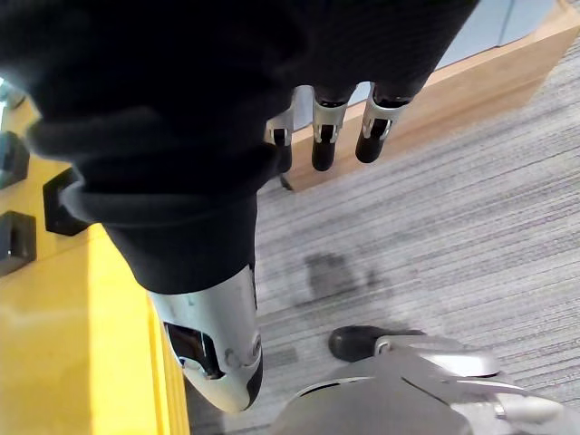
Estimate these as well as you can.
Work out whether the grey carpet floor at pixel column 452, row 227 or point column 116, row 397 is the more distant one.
grey carpet floor at pixel column 452, row 227

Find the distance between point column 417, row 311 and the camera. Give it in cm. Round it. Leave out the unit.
53

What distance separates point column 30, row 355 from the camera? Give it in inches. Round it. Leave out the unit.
19

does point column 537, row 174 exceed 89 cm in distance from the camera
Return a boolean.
False

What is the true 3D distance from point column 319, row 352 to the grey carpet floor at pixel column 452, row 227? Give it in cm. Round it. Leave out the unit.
37

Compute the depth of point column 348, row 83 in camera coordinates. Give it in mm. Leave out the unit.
71

